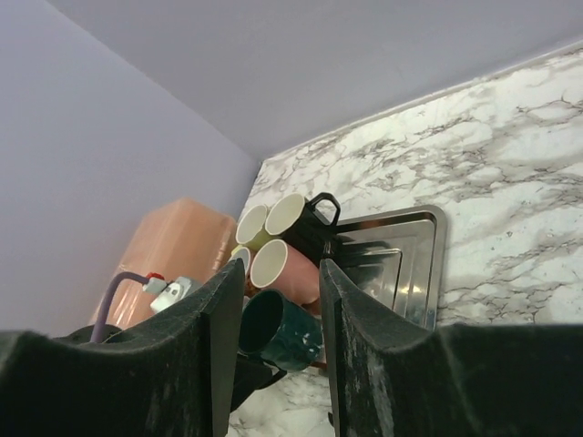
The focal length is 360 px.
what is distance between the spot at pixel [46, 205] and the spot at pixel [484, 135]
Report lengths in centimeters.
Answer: 80.1
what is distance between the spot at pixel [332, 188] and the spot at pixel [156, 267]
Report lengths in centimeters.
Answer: 36.0
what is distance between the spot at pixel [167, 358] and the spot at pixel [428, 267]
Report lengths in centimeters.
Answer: 46.2
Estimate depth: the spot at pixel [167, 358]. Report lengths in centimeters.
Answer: 6.2
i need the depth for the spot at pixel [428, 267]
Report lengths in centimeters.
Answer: 47.6
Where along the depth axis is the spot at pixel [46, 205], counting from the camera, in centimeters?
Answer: 70.4
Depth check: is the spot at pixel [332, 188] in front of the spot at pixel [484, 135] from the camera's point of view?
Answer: no
